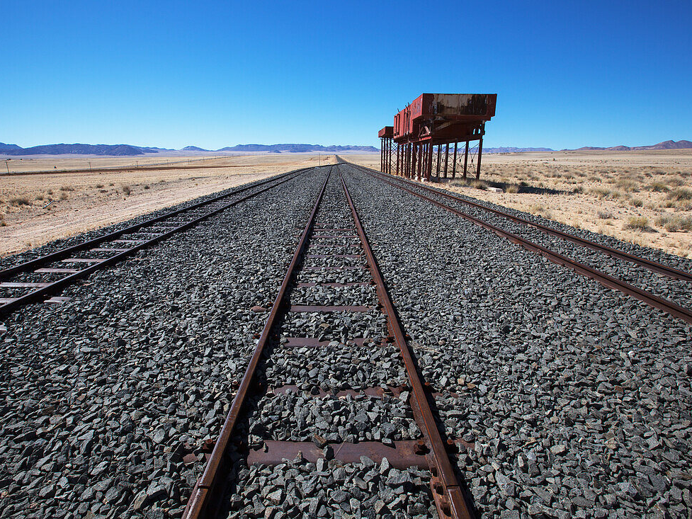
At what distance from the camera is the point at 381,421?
300 cm

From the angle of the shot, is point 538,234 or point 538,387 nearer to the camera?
point 538,387

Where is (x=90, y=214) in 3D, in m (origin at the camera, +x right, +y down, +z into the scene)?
(-10.92, -1.91, 15.54)

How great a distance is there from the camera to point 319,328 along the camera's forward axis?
14.7 feet

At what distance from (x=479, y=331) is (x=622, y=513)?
7.74ft

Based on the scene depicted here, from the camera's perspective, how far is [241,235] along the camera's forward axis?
9.71m

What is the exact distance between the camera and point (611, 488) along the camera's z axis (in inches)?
97.5

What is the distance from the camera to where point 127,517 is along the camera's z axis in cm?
221

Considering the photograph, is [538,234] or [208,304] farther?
[538,234]

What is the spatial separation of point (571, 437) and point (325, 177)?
30652mm

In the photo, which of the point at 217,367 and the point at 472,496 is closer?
the point at 472,496

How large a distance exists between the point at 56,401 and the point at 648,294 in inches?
288

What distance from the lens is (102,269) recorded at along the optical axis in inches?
272

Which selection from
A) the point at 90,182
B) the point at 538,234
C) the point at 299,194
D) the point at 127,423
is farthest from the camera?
the point at 90,182

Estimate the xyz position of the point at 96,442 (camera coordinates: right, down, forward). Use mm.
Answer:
(-1884, 1385, 2753)

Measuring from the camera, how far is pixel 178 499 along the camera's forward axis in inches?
91.1

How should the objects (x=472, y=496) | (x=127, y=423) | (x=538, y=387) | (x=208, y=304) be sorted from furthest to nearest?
1. (x=208, y=304)
2. (x=538, y=387)
3. (x=127, y=423)
4. (x=472, y=496)

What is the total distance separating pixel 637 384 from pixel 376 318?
8.73ft

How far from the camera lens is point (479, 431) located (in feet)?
9.57

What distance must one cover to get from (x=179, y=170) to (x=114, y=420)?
66.7 m

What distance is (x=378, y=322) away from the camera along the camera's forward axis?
4.66 metres

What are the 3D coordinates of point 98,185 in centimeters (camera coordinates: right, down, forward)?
(-2109, -635, 3108)

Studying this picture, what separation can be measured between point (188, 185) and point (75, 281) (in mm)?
27232
